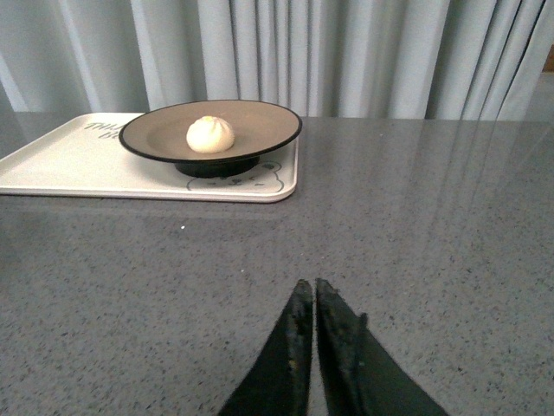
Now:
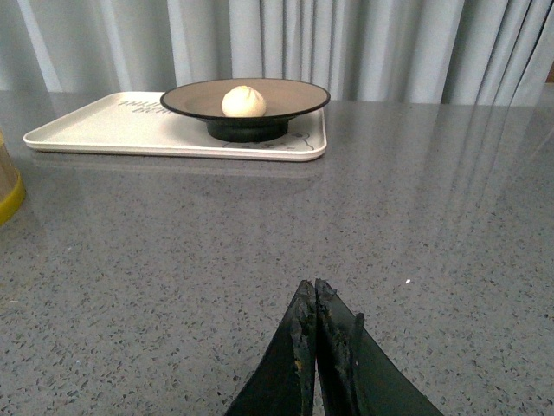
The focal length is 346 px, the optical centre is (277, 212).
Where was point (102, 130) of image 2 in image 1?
[62, 163]
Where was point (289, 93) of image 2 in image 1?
[262, 117]
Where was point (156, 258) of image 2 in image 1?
[92, 347]
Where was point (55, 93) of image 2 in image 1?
[21, 112]
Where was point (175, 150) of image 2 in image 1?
[133, 193]
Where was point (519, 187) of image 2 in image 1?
[499, 232]
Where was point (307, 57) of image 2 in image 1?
[284, 73]
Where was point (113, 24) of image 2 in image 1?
[77, 42]
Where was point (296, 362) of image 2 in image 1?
on the gripper
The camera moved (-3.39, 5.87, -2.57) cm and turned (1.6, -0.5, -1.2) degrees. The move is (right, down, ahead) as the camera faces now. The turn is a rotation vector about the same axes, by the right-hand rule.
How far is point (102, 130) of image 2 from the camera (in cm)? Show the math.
In image 1: (62, 163)
Lens distortion: small
Without the rotation = (62, 163) rotated by (-1.6, 0.5, 1.2) degrees = (68, 169)
Disparity in y = 169 - 130 = 39 px
Pixels from centre = 169 - 212 = -43 px
Depth = (focal length * move down - pixels from centre * move ahead) / disparity = (346 * 5.87 - (-43) * (-2.57)) / 39 = (2031.02 - 110.51) / 39 = 1920.51 / 39 = 49.2 cm
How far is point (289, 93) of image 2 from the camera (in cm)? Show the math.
In image 1: (262, 117)
Lens distortion: small
Without the rotation = (262, 117) rotated by (-1.6, 0.5, 1.2) degrees = (267, 127)
Disparity in y = 127 - 93 = 34 px
Pixels from centre = 127 - 212 = -85 px
Depth = (focal length * move down - pixels from centre * move ahead) / disparity = (346 * 5.87 - (-85) * (-2.57)) / 34 = (2031.02 - 218.45) / 34 = 1812.57 / 34 = 53.3 cm
